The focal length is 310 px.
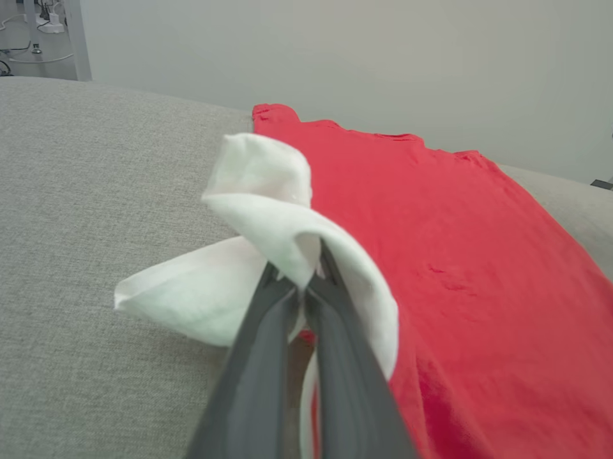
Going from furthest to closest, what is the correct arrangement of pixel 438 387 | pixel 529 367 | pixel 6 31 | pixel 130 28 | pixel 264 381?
pixel 6 31
pixel 130 28
pixel 529 367
pixel 438 387
pixel 264 381

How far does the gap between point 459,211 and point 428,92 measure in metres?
0.384

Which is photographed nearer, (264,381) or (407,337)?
(264,381)

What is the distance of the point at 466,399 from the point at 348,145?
268 mm

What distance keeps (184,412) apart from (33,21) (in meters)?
1.694

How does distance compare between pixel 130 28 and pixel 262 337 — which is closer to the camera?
pixel 262 337

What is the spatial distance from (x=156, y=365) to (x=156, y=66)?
586 millimetres

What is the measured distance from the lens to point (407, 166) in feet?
1.171

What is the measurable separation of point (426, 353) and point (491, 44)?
1.923 feet

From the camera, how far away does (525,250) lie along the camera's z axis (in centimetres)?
28.8

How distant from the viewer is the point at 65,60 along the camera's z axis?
115.8 cm

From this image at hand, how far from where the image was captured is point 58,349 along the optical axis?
5.49 inches

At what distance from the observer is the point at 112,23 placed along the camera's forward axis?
0.500m

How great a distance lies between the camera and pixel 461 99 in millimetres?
603

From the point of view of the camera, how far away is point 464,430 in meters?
0.162

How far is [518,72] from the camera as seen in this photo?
56.9cm

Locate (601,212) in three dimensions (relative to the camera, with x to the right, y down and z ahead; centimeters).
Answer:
(38.7, -2.2, 41.5)

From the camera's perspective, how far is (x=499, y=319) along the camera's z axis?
217 millimetres

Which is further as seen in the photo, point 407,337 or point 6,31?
point 6,31

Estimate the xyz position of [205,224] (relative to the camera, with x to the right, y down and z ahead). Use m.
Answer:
(-0.070, -0.003, 0.212)

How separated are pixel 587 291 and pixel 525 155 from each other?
0.538 metres

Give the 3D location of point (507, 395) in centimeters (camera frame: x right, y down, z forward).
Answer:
(11.2, 9.3, 17.9)

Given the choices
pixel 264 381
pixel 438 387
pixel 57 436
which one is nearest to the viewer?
pixel 264 381
